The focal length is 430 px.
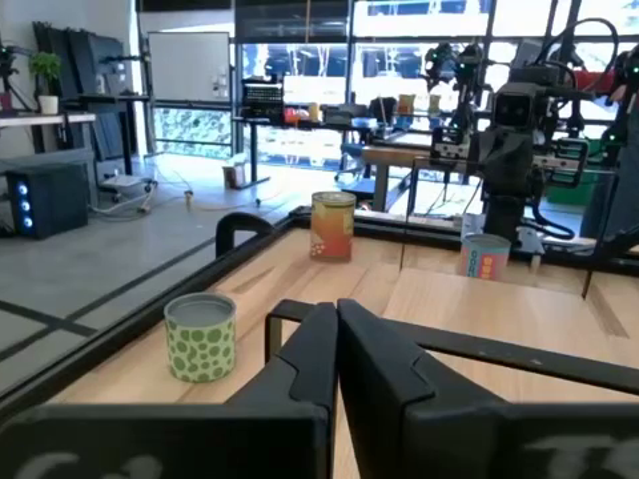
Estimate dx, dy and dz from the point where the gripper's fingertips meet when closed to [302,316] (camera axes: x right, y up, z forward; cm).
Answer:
(-0.9, -0.4, 2.7)

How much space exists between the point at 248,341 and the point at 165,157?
4.98 meters

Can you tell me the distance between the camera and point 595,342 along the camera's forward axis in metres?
0.40

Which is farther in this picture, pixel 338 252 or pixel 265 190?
pixel 265 190

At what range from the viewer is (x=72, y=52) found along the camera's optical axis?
358.2 cm

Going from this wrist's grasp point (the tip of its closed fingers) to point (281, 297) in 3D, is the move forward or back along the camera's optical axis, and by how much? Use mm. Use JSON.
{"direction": "forward", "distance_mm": 431}

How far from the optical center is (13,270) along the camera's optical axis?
2.35m

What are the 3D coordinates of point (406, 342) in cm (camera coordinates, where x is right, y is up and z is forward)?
(1.6, -1.9, 8.1)

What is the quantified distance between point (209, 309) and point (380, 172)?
172.0 centimetres

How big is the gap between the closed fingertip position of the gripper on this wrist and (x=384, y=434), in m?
0.04

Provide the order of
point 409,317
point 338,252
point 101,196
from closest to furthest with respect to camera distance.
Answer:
point 409,317
point 338,252
point 101,196

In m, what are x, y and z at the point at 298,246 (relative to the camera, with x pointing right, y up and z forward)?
(-0.036, -0.012, 0.723)

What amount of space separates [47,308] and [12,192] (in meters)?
1.23

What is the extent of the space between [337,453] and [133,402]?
0.558ft

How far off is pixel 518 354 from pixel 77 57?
4.34m

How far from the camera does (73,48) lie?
3.57 metres

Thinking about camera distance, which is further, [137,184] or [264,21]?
[264,21]

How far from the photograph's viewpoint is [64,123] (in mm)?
3001

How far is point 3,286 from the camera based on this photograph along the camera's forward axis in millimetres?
2171

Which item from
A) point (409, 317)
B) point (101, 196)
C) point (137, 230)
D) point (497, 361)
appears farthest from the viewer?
point (101, 196)

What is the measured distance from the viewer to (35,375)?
344 mm

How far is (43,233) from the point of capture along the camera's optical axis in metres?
2.82

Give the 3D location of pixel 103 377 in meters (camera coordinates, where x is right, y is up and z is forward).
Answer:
(-0.192, -0.122, 0.369)

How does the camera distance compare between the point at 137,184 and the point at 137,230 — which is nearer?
the point at 137,230

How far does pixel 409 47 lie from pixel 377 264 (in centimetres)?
418.4

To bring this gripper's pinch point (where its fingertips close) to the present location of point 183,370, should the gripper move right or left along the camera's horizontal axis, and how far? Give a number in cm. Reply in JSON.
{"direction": "left", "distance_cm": 12.4}

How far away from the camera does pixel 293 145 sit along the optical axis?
4.62 meters
